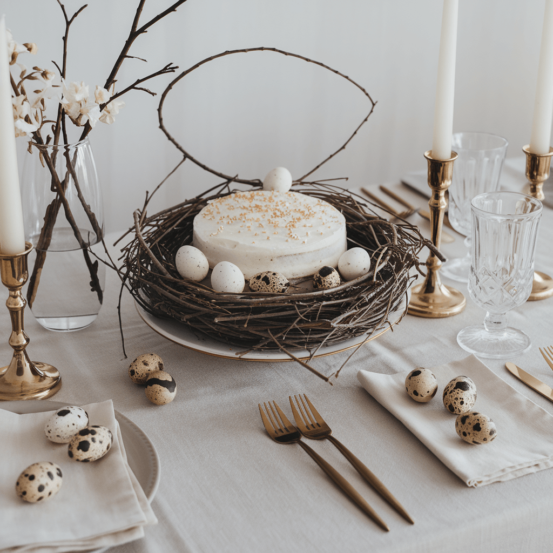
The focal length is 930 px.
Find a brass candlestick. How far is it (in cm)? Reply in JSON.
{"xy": [432, 284], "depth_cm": 113.6}
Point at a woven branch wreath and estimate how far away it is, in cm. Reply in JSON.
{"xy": [265, 307], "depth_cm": 93.5}
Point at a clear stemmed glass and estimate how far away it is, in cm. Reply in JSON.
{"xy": [500, 270], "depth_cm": 99.7}
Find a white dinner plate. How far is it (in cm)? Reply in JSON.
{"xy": [236, 351], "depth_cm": 93.3}
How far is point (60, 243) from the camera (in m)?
1.011
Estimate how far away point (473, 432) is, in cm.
85.1
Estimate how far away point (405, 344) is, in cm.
104.7
